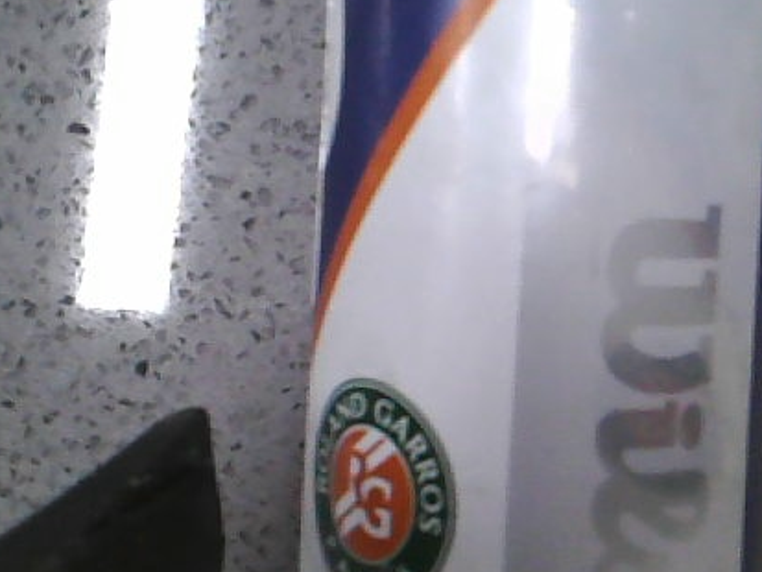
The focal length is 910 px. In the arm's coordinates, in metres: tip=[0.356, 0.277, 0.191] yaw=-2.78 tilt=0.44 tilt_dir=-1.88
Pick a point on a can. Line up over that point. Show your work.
Can: at (547, 161)
Where the gripper would land: (528, 464)
Gap right in the image ≈ -0.004 m
Gap up in the image ≈ 0.038 m
Image right, in the arm's axes = (cos(yaw), sin(yaw)) = (cos(-2.78), sin(-2.78)) = (-0.935, -0.354)
Image up, in the arm's axes = (-sin(yaw), cos(yaw)) = (0.354, -0.935)
Move = gap right · image right + gap up · image up = -0.004 · (-0.935, -0.354) + 0.038 · (0.354, -0.935) = (0.017, -0.034) m
Goal = tip + move = (0.356, 0.277) + (0.017, -0.034) = (0.373, 0.243) m
Length of the move = √(0.017² + (-0.034)²) = 0.038 m
Lined up before moving (within 0.02 m)? 0.038 ≥ 0.02, so no
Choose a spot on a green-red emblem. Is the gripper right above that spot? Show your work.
Green-red emblem: at (384, 495)
Where the gripper would land: (528, 464)
Gap right in the image ≈ -0.020 m
Gap up in the image ≈ 0.002 m
Image right, in the arm's axes = (cos(yaw), sin(yaw)) = (cos(-2.78), sin(-2.78)) = (-0.935, -0.354)
Image up, in the arm's axes = (-sin(yaw), cos(yaw)) = (0.354, -0.935)
Move = gap right · image right + gap up · image up = -0.020 · (-0.935, -0.354) + 0.002 · (0.354, -0.935) = (0.019, 0.005) m
Goal = tip + move = (0.356, 0.277) + (0.019, 0.005) = (0.375, 0.282) m
Length of the move = √(0.019² + 0.005²) = 0.01965 m
Lined up (within 0.02 m)? 0.01965 < 0.02, so yes
